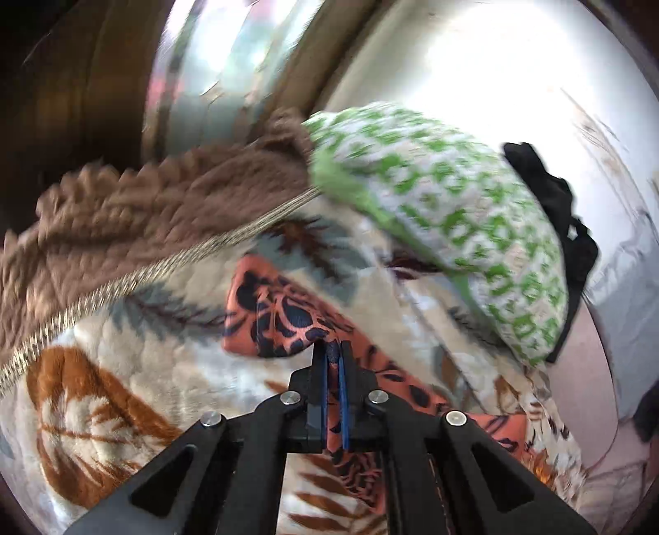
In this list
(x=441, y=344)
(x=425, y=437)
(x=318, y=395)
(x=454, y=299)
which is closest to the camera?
(x=425, y=437)

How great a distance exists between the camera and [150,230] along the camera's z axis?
0.575ft

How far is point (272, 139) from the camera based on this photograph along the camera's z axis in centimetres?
31.3

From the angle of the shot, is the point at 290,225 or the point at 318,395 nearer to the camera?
the point at 318,395

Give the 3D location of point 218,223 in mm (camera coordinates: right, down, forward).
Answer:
(-105, -56, 220)

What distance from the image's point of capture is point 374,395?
7.3 cm

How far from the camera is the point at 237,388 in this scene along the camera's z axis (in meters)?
0.158

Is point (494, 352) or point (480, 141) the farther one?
point (494, 352)

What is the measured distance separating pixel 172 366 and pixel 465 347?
1.030 ft

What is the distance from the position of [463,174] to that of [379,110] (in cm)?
13.4

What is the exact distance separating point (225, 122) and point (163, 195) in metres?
0.500

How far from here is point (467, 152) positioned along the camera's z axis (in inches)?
9.92

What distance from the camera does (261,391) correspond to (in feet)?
0.545

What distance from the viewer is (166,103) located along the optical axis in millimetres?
379

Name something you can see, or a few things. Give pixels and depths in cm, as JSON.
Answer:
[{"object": "brown fuzzy blanket", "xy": [144, 214], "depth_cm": 17.6}]

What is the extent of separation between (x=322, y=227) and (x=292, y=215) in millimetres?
38

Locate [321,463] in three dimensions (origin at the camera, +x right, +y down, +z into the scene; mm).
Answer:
(-5, 134, 153)

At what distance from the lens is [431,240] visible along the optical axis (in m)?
0.282
